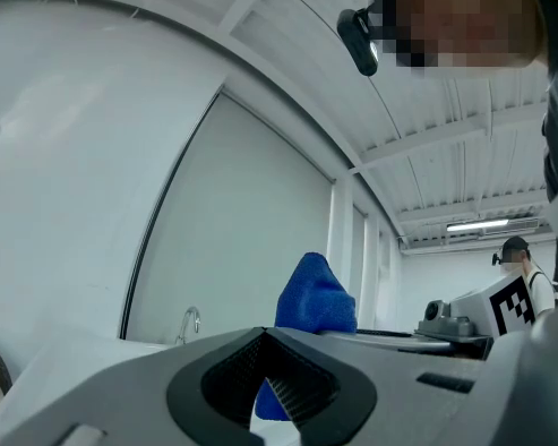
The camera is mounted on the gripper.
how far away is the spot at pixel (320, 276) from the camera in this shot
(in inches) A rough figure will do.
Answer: That's 6 inches.
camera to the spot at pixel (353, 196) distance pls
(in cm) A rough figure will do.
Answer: Roughly 241 centimeters.
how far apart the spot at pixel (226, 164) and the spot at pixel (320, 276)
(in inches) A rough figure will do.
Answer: Roughly 45 inches.
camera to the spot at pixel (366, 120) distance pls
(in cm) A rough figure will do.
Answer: The camera is 157 centimeters from the spot at pixel (366, 120).
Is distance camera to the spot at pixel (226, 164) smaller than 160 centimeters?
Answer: yes
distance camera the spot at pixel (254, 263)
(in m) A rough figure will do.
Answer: Approximately 1.09 meters.
